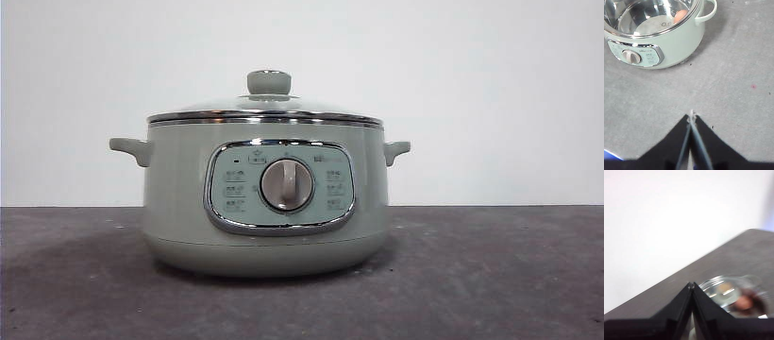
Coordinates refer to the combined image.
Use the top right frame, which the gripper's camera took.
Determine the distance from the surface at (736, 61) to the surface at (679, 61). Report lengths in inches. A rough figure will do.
Around 5 in

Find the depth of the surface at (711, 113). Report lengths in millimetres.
Around 464 mm

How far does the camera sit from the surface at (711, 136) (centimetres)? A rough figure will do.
Around 10 cm

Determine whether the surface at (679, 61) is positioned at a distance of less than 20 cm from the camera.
No

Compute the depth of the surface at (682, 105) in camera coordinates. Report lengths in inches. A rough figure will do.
Around 19 in

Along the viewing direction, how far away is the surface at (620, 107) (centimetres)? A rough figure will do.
Around 49 cm

